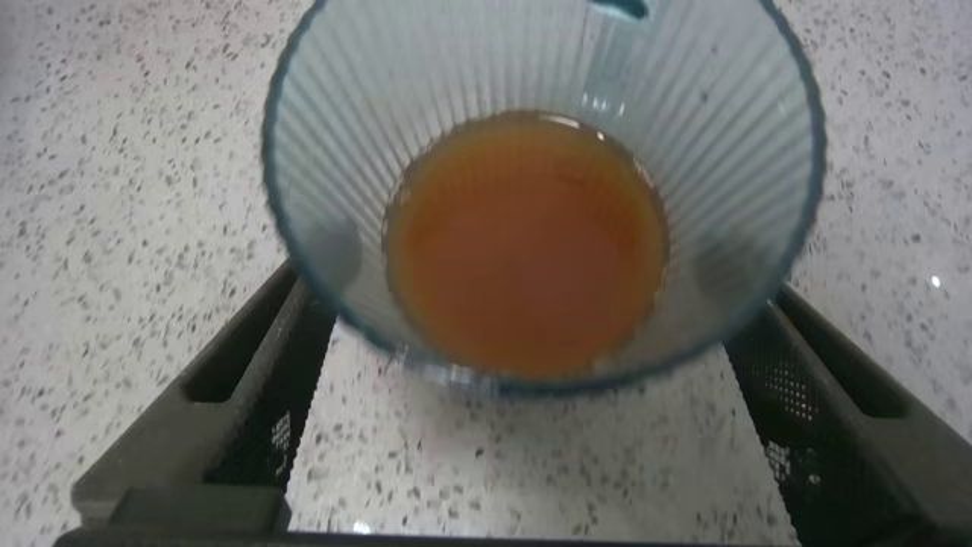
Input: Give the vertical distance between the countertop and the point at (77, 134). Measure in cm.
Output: 0.0 cm
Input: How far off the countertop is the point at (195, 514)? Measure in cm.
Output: 10.7 cm
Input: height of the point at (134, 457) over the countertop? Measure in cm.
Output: 10.3 cm
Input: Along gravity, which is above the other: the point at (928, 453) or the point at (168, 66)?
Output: The point at (928, 453)
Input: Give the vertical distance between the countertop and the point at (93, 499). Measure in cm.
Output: 10.7 cm
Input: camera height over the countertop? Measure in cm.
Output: 17.3 cm
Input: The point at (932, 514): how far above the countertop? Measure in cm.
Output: 10.2 cm
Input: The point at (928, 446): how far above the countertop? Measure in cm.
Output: 9.5 cm
